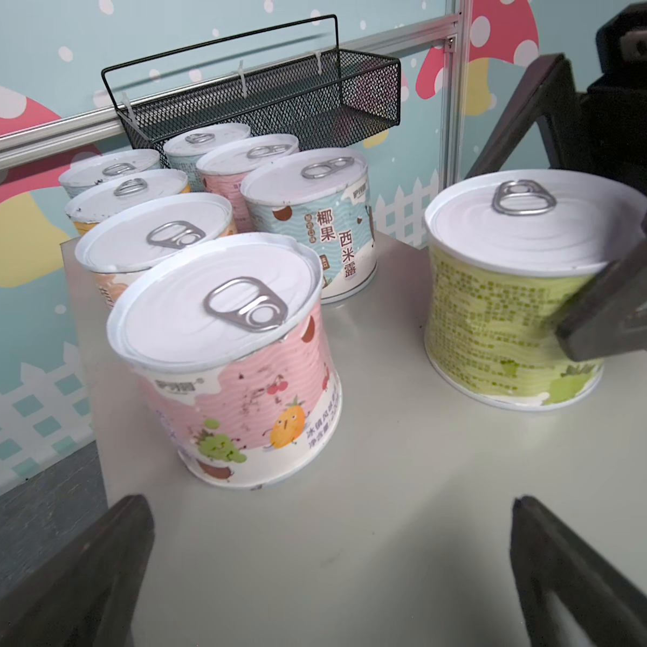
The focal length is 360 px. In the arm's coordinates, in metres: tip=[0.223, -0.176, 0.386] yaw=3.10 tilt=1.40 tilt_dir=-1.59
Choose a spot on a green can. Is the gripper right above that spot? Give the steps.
Green can: pixel (526, 232)
Where the gripper would land: (339, 571)
Gap right in the image ≈ 0.076 m
Gap up in the image ≈ 0.069 m
Image right, in the arm's axes = (cos(yaw), sin(yaw)) = (cos(3.10), sin(3.10)) = (-0.999, 0.042)
Image up, in the arm's axes = (-sin(yaw), cos(yaw)) = (-0.042, -0.999)
Move = gap right × image right + gap up × image up = 0.076 × (-0.999, 0.042) + 0.069 × (-0.042, -0.999) = (-0.079, -0.066) m
New position = tip + move = (0.223, -0.176) + (-0.079, -0.066) = (0.144, -0.242) m
Distance to move = √((-0.079)² + (-0.066)²) = 0.103 m
Lined up (within 0.02 m)? 0.103 ≥ 0.02, so no
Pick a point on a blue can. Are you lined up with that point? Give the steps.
Blue can: pixel (307, 194)
Where the gripper would land: (339, 571)
Gap right in the image ≈ -0.003 m
Gap up in the image ≈ 0.139 m
Image right, in the arm's axes = (cos(yaw), sin(yaw)) = (cos(3.10), sin(3.10)) = (-0.999, 0.042)
Image up, in the arm's axes = (-sin(yaw), cos(yaw)) = (-0.042, -0.999)
Move = gap right × image right + gap up × image up = -0.003 × (-0.999, 0.042) + 0.139 × (-0.042, -0.999) = (-0.003, -0.139) m
New position = tip + move = (0.223, -0.176) + (-0.003, -0.139) = (0.220, -0.315) m
Distance to move = √((-0.003)² + (-0.139)²) = 0.139 m
Lined up (within 0.02 m)? 0.139 ≥ 0.02, so no
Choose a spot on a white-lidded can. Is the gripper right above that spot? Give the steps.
White-lidded can: pixel (217, 333)
Where the gripper would land: (339, 571)
Gap right in the image ≈ -0.029 m
Gap up in the image ≈ 0.042 m
Image right, in the arm's axes = (cos(yaw), sin(yaw)) = (cos(3.10), sin(3.10)) = (-0.999, 0.042)
Image up, in the arm's axes = (-sin(yaw), cos(yaw)) = (-0.042, -0.999)
Move = gap right × image right + gap up × image up = -0.029 × (-0.999, 0.042) + 0.042 × (-0.042, -0.999) = (0.027, -0.043) m
New position = tip + move = (0.223, -0.176) + (0.027, -0.043) = (0.250, -0.219) m
Distance to move = √(0.027² + (-0.043)²) = 0.051 m
Lined up (within 0.02 m)? 0.051 ≥ 0.02, so no
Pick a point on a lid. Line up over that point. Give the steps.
Lid: pixel (228, 295)
Where the gripper would land: (339, 571)
Gap right in the image ≈ -0.029 m
Gap up in the image ≈ 0.061 m
Image right, in the arm's axes = (cos(yaw), sin(yaw)) = (cos(3.10), sin(3.10)) = (-0.999, 0.042)
Image up, in the arm's axes = (-sin(yaw), cos(yaw)) = (-0.042, -0.999)
Move = gap right × image right + gap up × image up = -0.029 × (-0.999, 0.042) + 0.061 × (-0.042, -0.999) = (0.026, -0.062) m
New position = tip + move = (0.223, -0.176) + (0.026, -0.062) = (0.249, -0.238) m
Distance to move = √(0.026² + (-0.062)²) = 0.067 m
Lined up already (within 0.02 m)? 0.067 ≥ 0.02, so no
